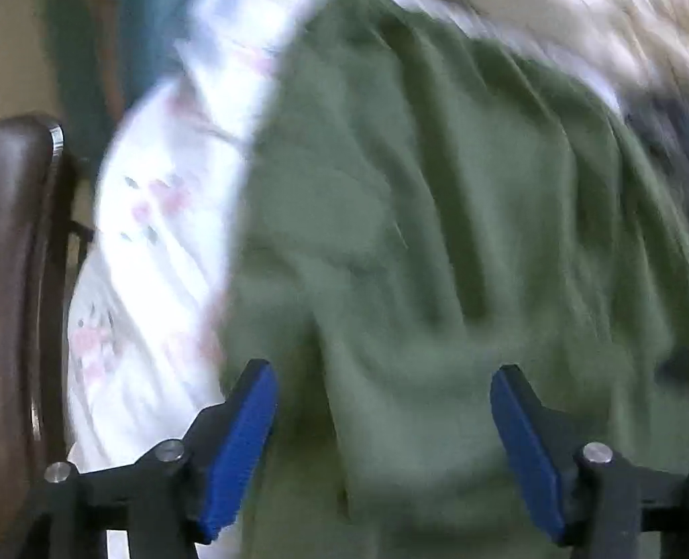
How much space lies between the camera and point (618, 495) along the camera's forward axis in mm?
56

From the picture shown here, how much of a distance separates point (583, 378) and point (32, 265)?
41.0 cm

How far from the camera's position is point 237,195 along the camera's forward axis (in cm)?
23.9

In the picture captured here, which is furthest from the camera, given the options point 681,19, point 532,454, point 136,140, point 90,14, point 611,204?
point 681,19

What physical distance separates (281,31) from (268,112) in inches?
4.07

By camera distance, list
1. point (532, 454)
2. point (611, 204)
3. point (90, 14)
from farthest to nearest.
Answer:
point (611, 204) > point (90, 14) > point (532, 454)

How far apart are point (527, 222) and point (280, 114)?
0.191 metres

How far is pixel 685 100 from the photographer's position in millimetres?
438

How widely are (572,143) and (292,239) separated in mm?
301

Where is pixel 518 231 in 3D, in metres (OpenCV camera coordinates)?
(0.124, -0.034, 0.277)

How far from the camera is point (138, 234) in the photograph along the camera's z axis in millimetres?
210

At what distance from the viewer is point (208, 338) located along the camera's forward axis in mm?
206

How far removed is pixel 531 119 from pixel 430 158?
0.133 m

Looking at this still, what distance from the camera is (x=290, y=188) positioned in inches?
9.07

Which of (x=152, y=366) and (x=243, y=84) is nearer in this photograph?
(x=152, y=366)

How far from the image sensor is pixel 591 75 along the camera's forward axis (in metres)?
0.518

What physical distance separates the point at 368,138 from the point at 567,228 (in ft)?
0.562

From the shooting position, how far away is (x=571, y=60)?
20.44 inches

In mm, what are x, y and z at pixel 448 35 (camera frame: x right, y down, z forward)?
(94, -230, 332)

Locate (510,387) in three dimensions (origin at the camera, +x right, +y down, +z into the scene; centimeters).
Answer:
(4.2, 2.8, 9.8)

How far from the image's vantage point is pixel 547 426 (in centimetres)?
8.2

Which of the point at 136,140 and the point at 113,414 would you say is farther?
the point at 136,140

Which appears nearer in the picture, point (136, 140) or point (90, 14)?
point (90, 14)
